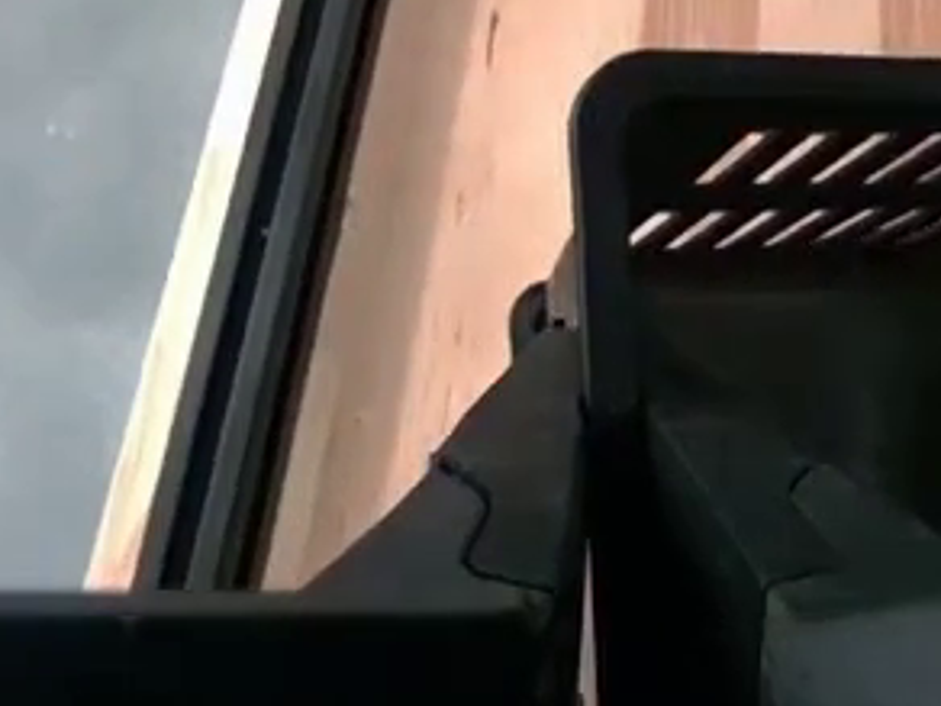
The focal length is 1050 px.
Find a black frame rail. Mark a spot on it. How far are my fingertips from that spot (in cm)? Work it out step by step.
Where the fingertips would meet: at (607, 382), depth ≈ 11.0 cm
Black frame rail: at (240, 388), depth ≈ 22.5 cm
Ahead = object depth − fingertip depth = 22.5 − 11.0 = 11.5 cm
Right of the fingertips ≈ -6.8 cm
Down from the fingertips ≈ 2.1 cm
Total distance = √(ahead² + right² + down²) = √(11.5² + (-6.8)² + 2.1²) = 13.5 cm
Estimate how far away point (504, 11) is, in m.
0.261
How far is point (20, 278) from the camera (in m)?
1.331
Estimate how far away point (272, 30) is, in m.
0.257
